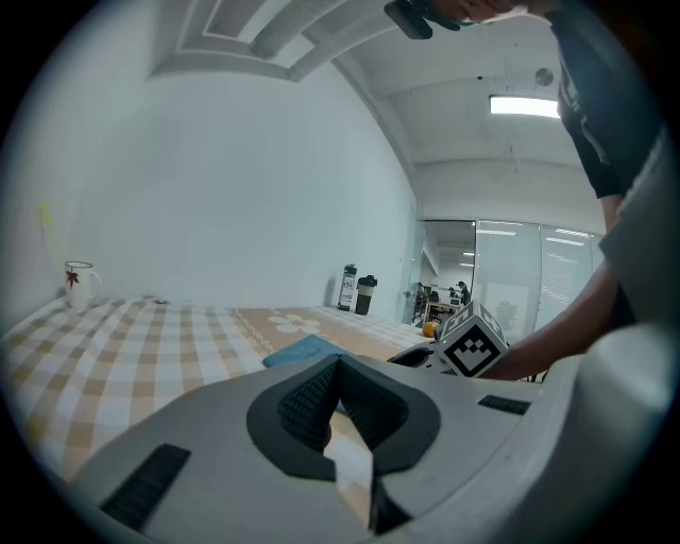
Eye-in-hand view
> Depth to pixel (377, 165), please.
1.208 m
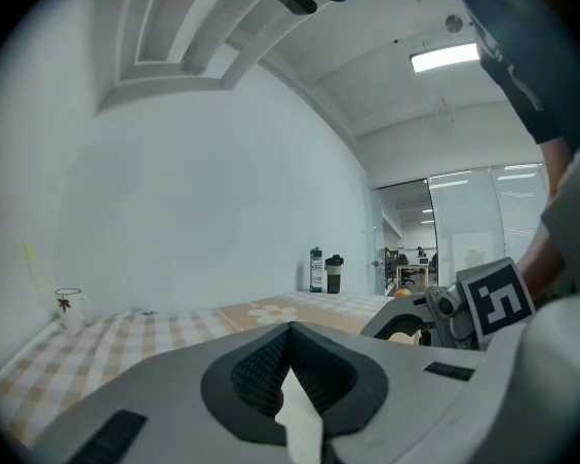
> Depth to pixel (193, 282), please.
0.485 m
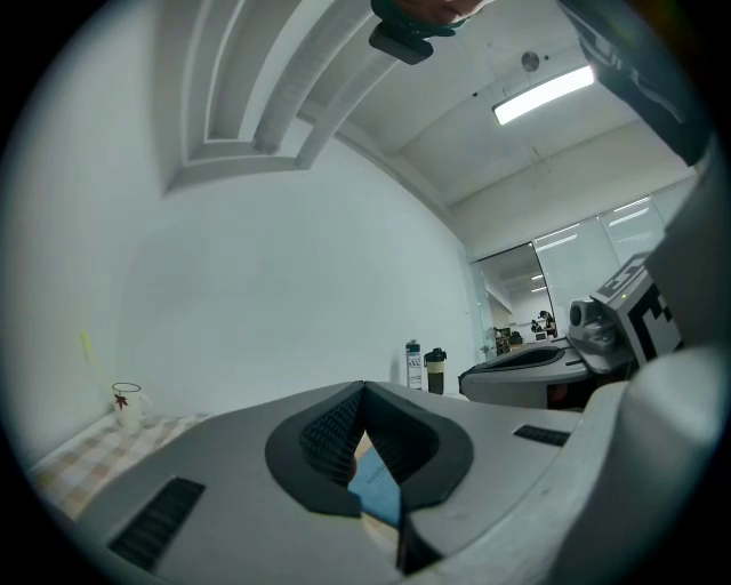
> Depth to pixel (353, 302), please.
0.759 m
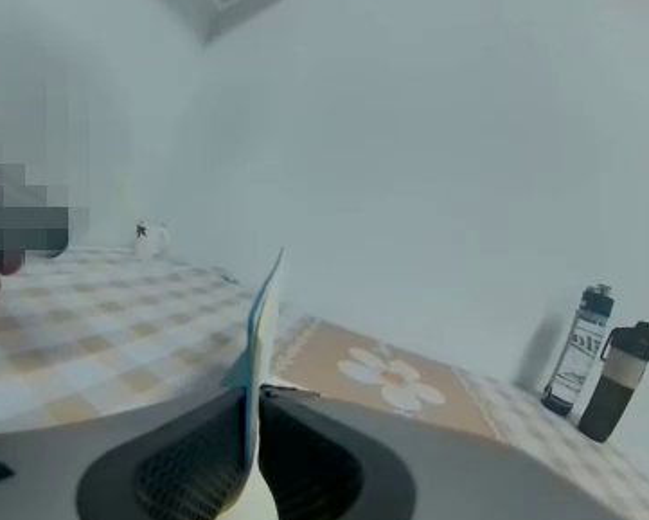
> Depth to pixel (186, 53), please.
0.613 m
